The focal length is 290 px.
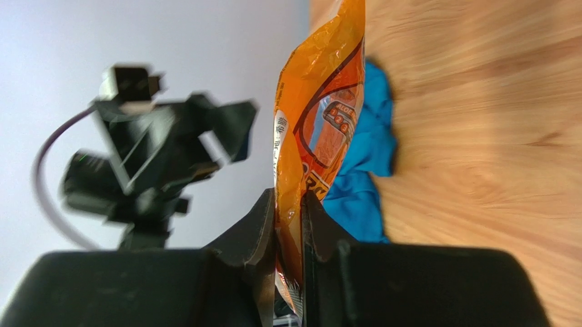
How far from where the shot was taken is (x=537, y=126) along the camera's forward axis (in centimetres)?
22.0

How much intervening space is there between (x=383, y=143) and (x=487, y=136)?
138 mm

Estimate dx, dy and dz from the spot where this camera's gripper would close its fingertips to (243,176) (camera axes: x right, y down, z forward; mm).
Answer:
(-119, 22, 665)

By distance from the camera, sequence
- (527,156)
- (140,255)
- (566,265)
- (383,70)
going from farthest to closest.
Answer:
(383,70) > (527,156) > (566,265) > (140,255)

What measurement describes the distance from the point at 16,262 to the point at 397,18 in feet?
3.172

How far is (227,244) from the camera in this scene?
0.080m

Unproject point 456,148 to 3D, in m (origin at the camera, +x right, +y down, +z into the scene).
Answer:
(0.172, -0.014, 0.297)

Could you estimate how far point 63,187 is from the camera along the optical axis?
0.313 meters

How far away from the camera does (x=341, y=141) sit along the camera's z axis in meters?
0.141

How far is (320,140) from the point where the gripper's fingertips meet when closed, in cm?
3.4

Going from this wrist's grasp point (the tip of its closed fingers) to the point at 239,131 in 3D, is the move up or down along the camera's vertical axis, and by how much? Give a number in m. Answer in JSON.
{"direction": "up", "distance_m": 0.045}

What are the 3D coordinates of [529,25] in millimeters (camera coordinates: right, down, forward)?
(188, -107, 225)

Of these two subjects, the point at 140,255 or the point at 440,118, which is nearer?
the point at 140,255

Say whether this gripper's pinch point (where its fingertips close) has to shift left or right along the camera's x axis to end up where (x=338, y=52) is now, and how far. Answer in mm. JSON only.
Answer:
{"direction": "right", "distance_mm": 25}

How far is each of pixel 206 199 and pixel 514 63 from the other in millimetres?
717

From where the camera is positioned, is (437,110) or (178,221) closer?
(437,110)

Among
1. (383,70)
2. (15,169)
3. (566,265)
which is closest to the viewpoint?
(566,265)

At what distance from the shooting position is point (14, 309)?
3.1cm

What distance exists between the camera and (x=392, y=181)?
0.408 meters

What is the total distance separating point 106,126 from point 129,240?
0.156 meters

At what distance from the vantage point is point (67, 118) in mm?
702

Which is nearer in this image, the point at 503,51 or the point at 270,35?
the point at 503,51

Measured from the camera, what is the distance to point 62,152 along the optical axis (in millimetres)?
705

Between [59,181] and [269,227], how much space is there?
82.3cm

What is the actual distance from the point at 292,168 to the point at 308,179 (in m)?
0.011

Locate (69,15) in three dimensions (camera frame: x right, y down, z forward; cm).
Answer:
(-51.4, -34.8, 68.6)

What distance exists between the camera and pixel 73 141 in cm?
70.8
